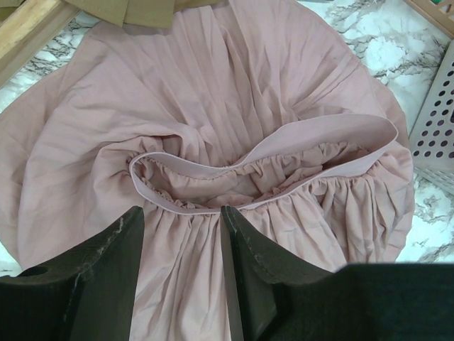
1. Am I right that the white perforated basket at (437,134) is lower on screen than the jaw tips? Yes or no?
no
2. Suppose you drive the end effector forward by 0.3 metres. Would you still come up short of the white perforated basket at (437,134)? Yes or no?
no
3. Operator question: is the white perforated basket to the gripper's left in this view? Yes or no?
no
